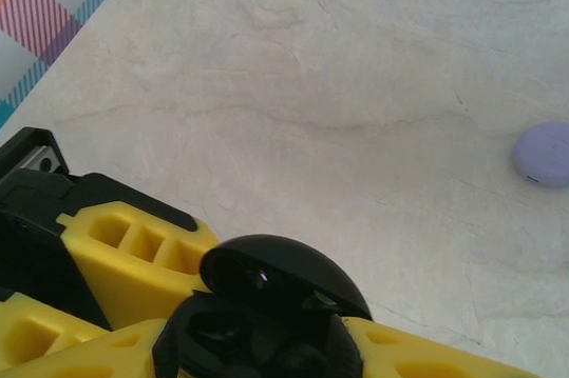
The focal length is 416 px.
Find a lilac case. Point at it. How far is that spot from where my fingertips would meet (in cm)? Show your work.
Where the fingertips would meet: pixel (251, 339), depth ≈ 9.3 cm
Lilac case: pixel (552, 154), depth ≈ 30.5 cm
Forward = object depth − fingertip depth = 30.5 − 9.3 = 21.2 cm
Right of the fingertips ≈ 22.6 cm
Down from the fingertips ≈ -5.7 cm
Total distance = √(forward² + right² + down²) = √(21.2² + 22.6² + (-5.7)²) = 31.5 cm
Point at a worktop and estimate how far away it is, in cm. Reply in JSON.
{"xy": [335, 86], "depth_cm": 41.5}
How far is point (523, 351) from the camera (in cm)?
28.4
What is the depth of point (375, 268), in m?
0.340
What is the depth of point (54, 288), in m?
0.132
